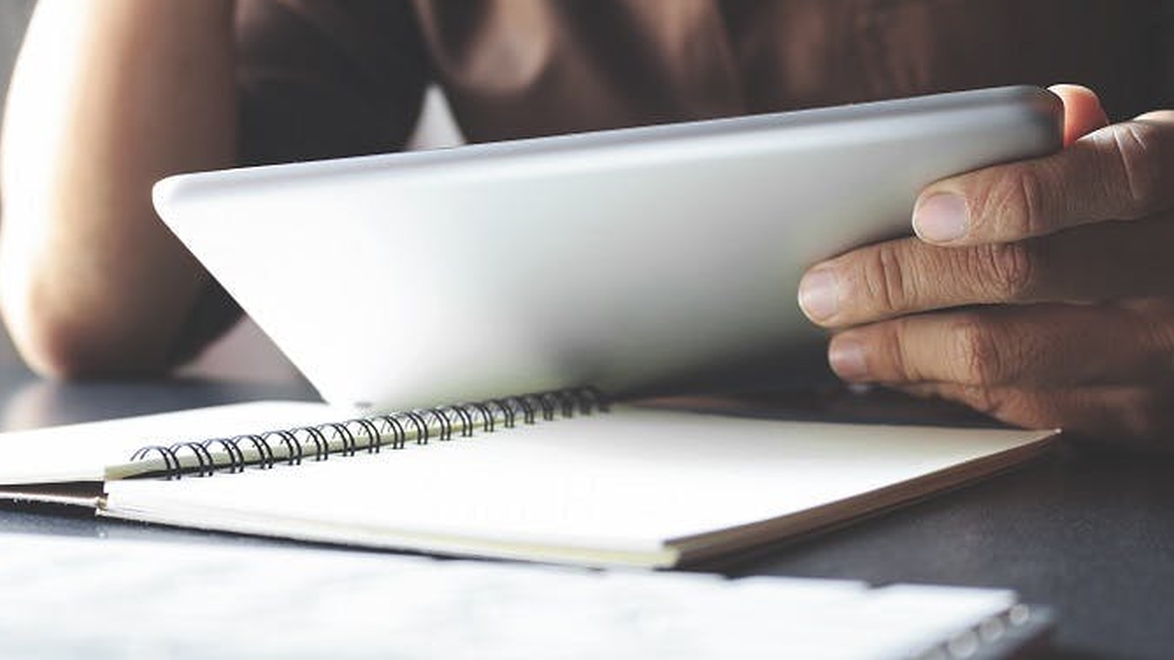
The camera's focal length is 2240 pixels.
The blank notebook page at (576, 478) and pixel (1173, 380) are 18.1 centimetres apart.
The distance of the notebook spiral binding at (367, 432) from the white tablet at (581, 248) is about 7.0 centimetres.
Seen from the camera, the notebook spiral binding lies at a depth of 54.7 centimetres.
